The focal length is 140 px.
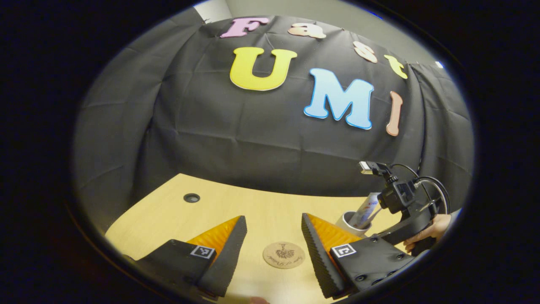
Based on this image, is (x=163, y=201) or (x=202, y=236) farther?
(x=163, y=201)

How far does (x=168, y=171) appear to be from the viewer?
2.156ft

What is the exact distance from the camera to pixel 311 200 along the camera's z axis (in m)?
0.563

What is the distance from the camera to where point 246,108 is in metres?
0.624

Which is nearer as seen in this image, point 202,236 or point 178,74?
point 202,236

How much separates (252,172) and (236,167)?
0.092 meters

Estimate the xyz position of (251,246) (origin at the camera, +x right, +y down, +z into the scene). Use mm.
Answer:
(-54, 276, 284)

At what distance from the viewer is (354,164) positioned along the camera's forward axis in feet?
2.327

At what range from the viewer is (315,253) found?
0.227ft

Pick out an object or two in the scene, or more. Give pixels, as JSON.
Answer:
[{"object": "cup", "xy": [352, 223]}, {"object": "coaster", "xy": [283, 255]}]

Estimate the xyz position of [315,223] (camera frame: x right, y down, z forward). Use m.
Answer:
(0.043, 0.074, 0.111)

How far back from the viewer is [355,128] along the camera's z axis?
65.9cm

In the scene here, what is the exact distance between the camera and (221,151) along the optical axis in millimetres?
663

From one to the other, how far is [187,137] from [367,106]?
41.41 inches

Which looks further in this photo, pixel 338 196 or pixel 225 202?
pixel 338 196

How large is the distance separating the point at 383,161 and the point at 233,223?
1.005 meters

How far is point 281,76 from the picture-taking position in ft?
1.955

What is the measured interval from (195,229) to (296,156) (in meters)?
0.583
